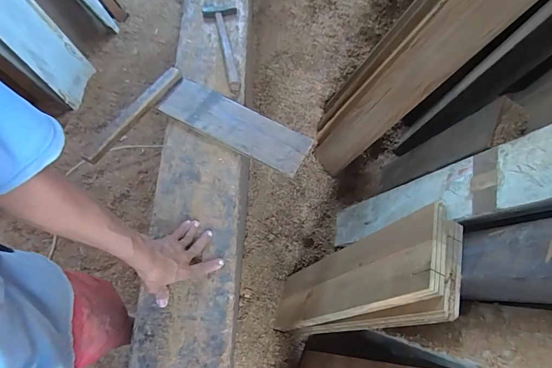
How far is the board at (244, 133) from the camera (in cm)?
83.6
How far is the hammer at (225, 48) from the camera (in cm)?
91.6
